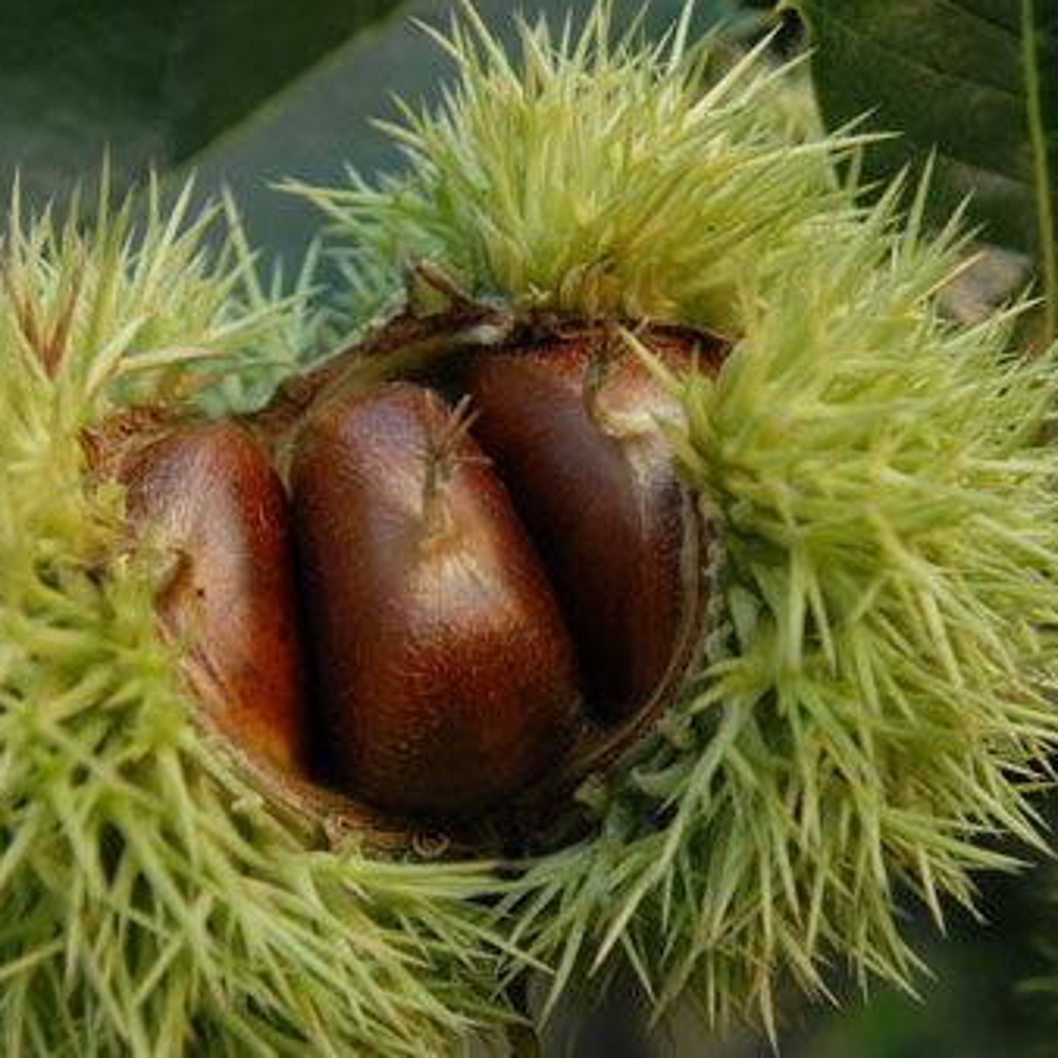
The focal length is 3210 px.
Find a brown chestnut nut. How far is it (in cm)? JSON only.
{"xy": [427, 611], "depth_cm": 20.4}
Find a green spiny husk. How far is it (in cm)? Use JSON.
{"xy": [92, 734], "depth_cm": 19.3}
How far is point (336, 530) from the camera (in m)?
0.210
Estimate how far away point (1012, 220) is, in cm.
24.4
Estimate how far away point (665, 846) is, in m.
0.201
